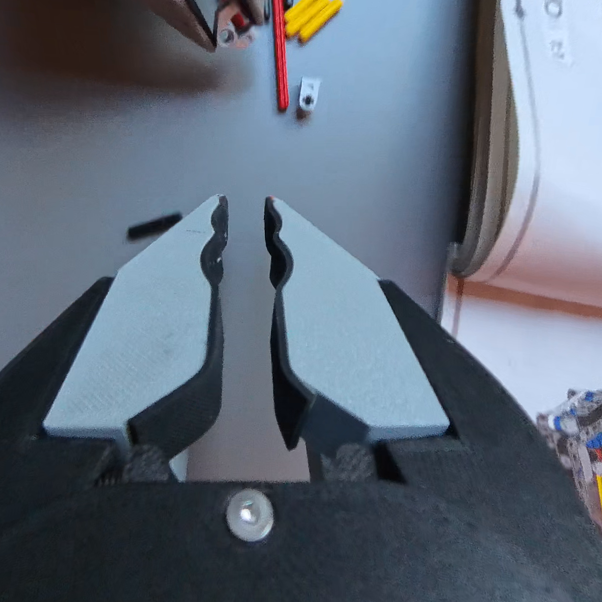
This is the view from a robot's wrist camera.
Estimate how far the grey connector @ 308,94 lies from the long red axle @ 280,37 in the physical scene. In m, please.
A straight line from the long red axle @ 280,37 to the grey connector @ 308,94 would be 0.028 metres long.

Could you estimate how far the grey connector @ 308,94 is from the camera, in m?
In this image, the depth of the grey connector @ 308,94 is roughly 0.158 metres.

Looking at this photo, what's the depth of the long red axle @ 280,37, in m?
The long red axle @ 280,37 has a depth from the camera of 0.155 metres.

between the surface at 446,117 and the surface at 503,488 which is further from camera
As for the surface at 446,117 and the surface at 503,488, the farther away is the surface at 446,117.

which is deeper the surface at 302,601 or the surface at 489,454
Seen from the camera, of the surface at 302,601 and the surface at 489,454 the further one is the surface at 489,454.

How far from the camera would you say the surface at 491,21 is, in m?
Judging by eye, the surface at 491,21 is 0.163 metres from the camera.

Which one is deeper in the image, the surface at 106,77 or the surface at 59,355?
Ranking the surface at 59,355 and the surface at 106,77 by depth, the farther comes out as the surface at 106,77.

